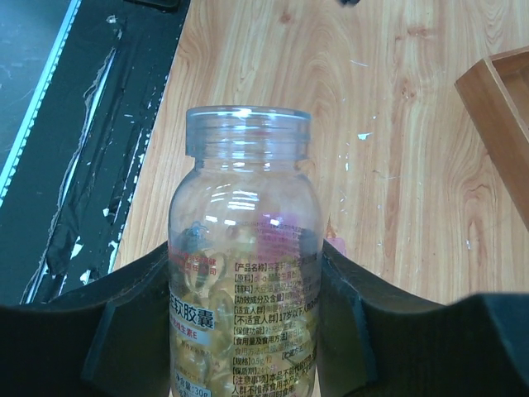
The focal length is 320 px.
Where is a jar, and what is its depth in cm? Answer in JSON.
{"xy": [246, 223], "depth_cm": 8.4}
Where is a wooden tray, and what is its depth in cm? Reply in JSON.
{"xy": [493, 90], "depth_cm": 33.9}
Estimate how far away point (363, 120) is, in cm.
36.3
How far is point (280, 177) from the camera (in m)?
0.09
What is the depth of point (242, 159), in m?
0.09
